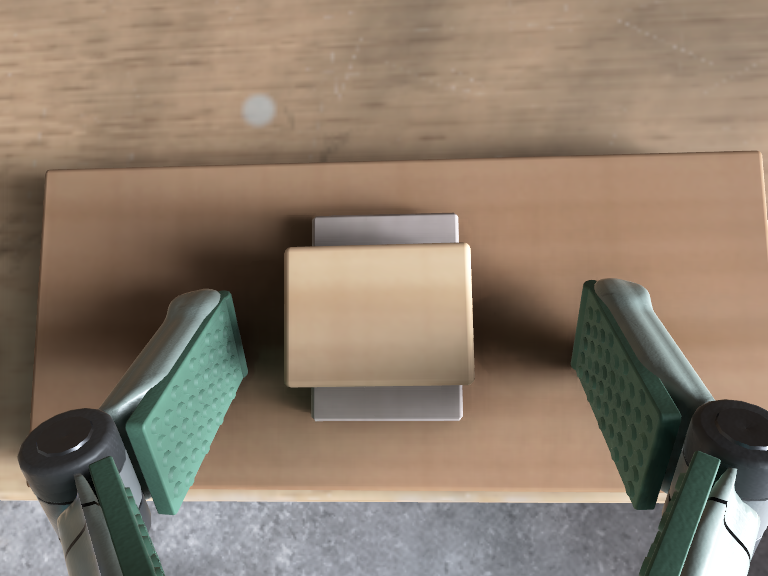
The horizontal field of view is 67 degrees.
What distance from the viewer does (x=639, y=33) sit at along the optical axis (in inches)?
6.81

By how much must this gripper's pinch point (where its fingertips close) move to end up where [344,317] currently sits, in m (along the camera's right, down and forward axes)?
(-0.012, -0.006, -0.014)

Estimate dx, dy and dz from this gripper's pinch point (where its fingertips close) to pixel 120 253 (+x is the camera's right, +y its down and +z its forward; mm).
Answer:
(-74, -21, 19)

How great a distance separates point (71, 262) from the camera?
155 mm

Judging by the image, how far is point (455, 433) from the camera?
0.144 m

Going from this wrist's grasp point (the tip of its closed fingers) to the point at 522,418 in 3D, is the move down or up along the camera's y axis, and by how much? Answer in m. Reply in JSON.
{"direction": "down", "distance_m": 0.020}

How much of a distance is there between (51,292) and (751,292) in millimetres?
180

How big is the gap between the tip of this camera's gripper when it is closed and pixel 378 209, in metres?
0.036

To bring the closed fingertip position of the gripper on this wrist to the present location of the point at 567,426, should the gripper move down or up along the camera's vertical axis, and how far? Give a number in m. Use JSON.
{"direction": "down", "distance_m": 0.022}

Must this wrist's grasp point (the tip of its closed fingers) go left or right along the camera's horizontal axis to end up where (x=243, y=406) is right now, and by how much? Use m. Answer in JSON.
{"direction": "left", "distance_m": 0.040}

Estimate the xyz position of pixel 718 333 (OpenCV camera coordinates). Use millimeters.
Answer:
(82, 11, 143)

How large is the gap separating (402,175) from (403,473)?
2.99 inches

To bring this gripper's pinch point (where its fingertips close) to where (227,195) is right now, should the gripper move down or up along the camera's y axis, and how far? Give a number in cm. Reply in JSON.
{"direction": "up", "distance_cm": 3.7}

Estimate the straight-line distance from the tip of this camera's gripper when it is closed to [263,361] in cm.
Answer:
3.8

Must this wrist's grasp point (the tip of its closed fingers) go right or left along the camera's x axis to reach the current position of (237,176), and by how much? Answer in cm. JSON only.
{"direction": "left", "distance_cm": 4.3}

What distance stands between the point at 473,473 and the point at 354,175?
3.21 inches

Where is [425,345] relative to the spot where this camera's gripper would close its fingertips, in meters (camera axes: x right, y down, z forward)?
(0.004, 0.000, -0.016)

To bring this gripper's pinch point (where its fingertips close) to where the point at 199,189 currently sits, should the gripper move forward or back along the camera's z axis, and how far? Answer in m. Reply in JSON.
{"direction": "forward", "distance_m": 0.019}

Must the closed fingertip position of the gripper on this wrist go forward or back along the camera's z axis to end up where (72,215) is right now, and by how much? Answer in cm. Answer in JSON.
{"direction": "forward", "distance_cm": 2.1}

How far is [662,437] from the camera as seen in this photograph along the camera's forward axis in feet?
0.318
